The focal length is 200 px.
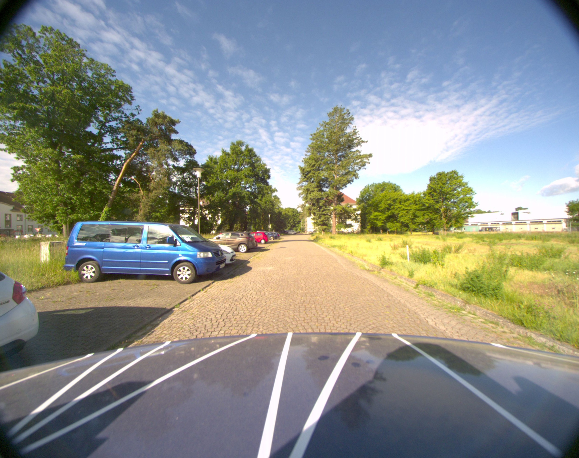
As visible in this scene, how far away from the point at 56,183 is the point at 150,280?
3375 centimetres

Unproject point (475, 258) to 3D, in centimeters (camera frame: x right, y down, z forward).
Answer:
(938, 137, 1029)

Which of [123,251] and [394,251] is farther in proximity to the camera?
[394,251]

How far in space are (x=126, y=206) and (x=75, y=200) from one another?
8.66 m

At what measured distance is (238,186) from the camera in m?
57.7

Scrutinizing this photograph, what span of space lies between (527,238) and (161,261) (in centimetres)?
3382

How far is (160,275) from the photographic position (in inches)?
246

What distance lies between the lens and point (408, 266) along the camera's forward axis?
7.61 meters

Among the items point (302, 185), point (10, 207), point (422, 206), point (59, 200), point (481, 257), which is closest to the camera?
point (481, 257)

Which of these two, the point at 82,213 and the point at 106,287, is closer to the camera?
the point at 106,287

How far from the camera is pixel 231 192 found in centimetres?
5426

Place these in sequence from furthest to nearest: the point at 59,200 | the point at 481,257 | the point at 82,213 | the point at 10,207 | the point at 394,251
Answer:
the point at 10,207
the point at 82,213
the point at 59,200
the point at 394,251
the point at 481,257

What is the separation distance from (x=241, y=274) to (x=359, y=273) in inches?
188

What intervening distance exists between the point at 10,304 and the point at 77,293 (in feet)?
14.3

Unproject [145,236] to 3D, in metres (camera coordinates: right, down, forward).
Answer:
(-4.57, 0.15, 6.40)

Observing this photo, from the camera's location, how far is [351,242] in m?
25.7

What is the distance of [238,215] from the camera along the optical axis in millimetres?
52366

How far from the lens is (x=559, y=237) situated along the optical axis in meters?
20.5

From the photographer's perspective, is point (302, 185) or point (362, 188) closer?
point (302, 185)

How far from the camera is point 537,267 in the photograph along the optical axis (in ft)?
21.9

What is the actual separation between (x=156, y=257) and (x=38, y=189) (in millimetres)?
33990

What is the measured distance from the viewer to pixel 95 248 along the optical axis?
20.6 ft

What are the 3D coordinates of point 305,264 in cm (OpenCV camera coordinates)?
(74, 163, 986)
